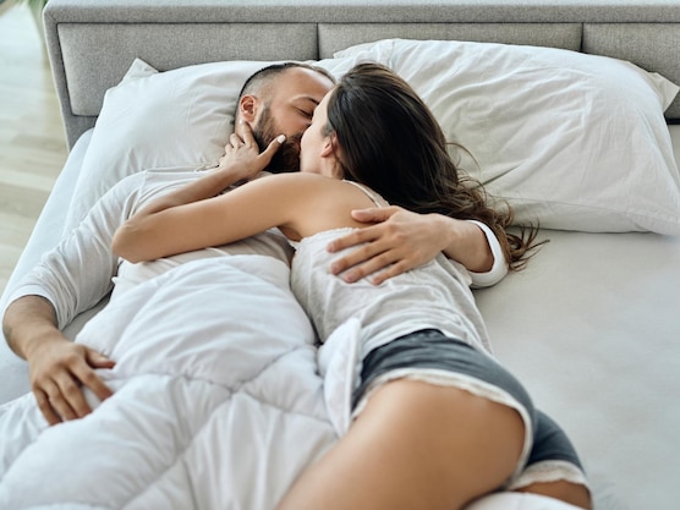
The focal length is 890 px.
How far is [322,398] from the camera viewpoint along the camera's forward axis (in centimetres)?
112

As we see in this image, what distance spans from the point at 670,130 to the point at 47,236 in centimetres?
139

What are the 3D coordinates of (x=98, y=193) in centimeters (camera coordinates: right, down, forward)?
(-47, -12, 172)

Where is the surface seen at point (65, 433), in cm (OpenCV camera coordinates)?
(-32, 21, 104)

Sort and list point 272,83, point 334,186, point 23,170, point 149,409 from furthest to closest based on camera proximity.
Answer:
1. point 23,170
2. point 272,83
3. point 334,186
4. point 149,409

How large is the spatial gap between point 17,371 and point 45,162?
1427mm

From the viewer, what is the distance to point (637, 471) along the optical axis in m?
1.24

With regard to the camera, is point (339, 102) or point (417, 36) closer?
point (339, 102)

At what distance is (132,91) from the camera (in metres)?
1.91

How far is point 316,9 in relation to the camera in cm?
201

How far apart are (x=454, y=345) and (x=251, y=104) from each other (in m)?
0.79

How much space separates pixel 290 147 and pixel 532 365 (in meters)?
0.58

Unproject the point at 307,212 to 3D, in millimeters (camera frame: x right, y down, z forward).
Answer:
(-50, -66, 1381)

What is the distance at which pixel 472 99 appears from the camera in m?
1.80

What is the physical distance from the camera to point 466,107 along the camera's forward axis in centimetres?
179

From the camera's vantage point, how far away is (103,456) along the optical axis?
1002 millimetres

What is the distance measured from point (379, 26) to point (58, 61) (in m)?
0.75

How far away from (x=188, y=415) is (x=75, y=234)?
1.87 feet

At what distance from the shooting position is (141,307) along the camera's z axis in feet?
4.04

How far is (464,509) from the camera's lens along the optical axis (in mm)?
1063

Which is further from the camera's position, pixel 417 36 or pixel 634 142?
pixel 417 36

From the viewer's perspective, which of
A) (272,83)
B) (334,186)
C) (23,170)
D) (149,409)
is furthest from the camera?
(23,170)

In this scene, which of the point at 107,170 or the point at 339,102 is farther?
the point at 107,170
